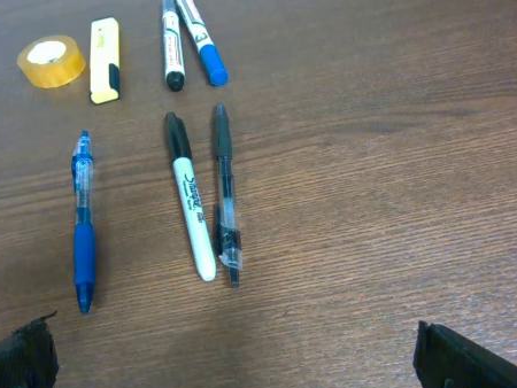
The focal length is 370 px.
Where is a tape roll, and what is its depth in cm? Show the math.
Position in the image: (52, 63)
Edge pixels: (26, 75), (77, 47)
Apparent size = √((77 − 26)² + (75 − 47)²) = 58 px
Real size ≈ 5.2 cm
Distance = focal length × real size ÷ apparent size = 370 × 5.2 ÷ 58 = 33.2 cm
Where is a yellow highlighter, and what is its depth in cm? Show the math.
Position in the image: (106, 28)
Edge pixels: (90, 60), (118, 60)
Apparent size = 118 − 90 = 28 px
Real size ≈ 2.5 cm
Distance = focal length × real size ÷ apparent size = 370 × 2.5 ÷ 28 = 33.0 cm
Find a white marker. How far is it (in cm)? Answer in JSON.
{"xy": [179, 148], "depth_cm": 25.6}
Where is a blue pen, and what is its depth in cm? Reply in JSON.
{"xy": [83, 161], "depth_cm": 26.4}
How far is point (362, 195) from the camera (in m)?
0.225
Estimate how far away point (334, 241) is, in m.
0.211
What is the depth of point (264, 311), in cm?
19.5
